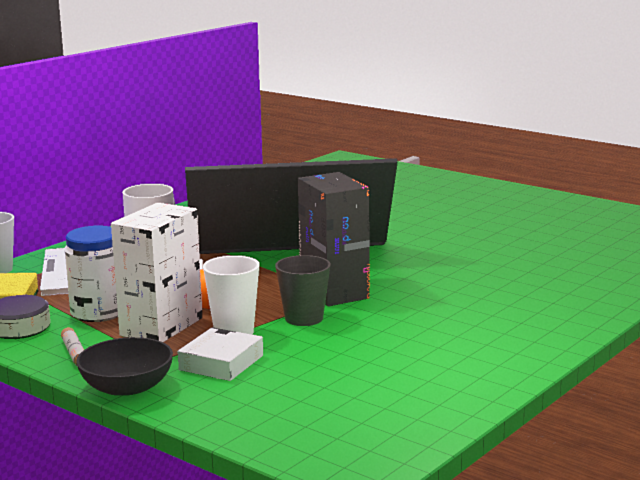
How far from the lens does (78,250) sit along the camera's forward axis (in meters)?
1.59

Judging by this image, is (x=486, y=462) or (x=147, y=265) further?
(x=486, y=462)

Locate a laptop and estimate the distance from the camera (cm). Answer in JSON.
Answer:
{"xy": [270, 202], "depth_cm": 180.9}

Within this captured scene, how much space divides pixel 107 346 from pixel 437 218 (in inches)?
30.69

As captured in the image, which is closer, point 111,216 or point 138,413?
point 138,413

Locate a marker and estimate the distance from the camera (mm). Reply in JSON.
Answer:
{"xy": [72, 343], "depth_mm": 1518}

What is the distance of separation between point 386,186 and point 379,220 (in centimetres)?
8.4

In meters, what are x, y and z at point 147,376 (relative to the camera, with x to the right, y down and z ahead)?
(-0.206, 0.163, 1.381)

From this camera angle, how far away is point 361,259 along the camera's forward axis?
1.67 meters

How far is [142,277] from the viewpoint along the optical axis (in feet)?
5.02

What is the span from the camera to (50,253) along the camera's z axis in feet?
6.17

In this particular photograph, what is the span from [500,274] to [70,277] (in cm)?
65.0

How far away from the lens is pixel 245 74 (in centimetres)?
259.9

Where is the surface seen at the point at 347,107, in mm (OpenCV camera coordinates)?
(167, -805, 7030)

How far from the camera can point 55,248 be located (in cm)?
193.7

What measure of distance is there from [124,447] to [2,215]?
2.769 ft

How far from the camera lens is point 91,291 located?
5.276 feet

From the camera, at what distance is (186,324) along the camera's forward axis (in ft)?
5.26

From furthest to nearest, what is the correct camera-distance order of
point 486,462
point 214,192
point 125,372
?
point 486,462, point 214,192, point 125,372
